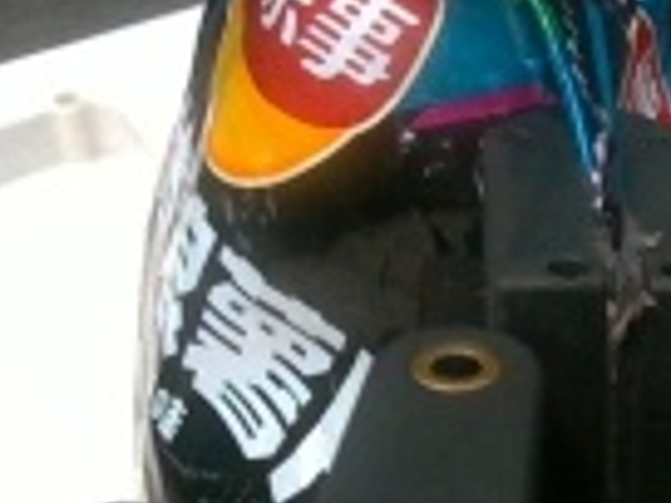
the surface at (x=594, y=308)–the surface at (x=120, y=456) distance: 0.380m
the surface at (x=120, y=456) depth from viewpoint: 0.437m
the surface at (x=648, y=327) range from camera: 0.077m
